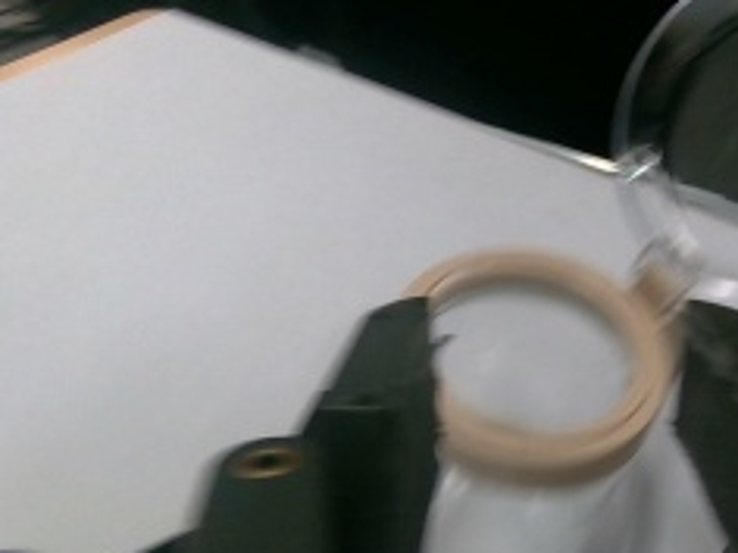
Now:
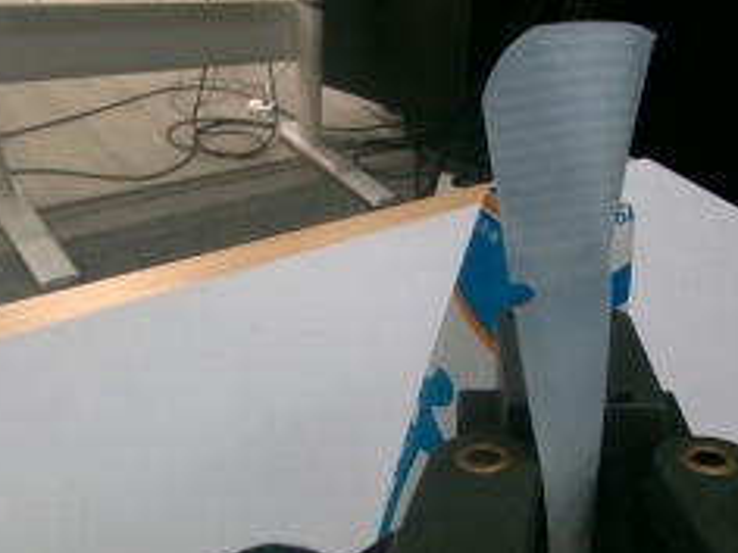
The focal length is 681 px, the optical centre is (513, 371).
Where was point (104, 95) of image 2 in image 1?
out of view
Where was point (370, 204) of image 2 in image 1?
hidden
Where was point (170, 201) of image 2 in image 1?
out of view
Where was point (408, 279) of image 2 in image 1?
out of view
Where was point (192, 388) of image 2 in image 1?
out of view
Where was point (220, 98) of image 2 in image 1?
out of view
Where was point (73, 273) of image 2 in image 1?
out of view
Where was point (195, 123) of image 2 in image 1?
out of view
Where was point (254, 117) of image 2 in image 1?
out of view
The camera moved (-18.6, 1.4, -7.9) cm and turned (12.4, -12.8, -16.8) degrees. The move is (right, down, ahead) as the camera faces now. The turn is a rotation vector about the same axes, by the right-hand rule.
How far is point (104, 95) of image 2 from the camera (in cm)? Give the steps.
In image 1: out of view, so can't triangulate
Estimated depth ≈ 194.0 cm
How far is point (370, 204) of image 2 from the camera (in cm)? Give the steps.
In image 1: hidden, so can't triangulate
Estimated depth ≈ 176.1 cm
